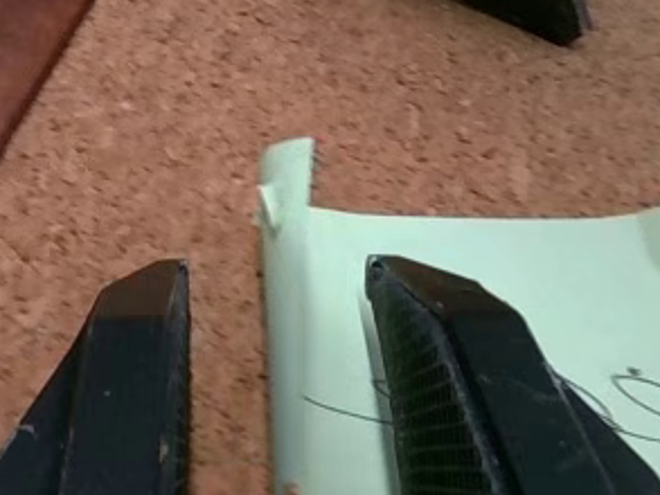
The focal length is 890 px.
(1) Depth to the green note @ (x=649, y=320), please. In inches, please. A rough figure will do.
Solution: 5 in
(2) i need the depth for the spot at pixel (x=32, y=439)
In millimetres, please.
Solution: 69 mm
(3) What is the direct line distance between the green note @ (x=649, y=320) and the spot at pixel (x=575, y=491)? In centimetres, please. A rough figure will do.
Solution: 6 cm
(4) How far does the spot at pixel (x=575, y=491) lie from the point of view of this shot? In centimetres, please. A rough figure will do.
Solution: 7 cm
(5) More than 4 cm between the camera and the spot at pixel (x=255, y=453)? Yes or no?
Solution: Yes
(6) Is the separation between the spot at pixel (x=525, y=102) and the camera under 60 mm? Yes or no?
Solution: No
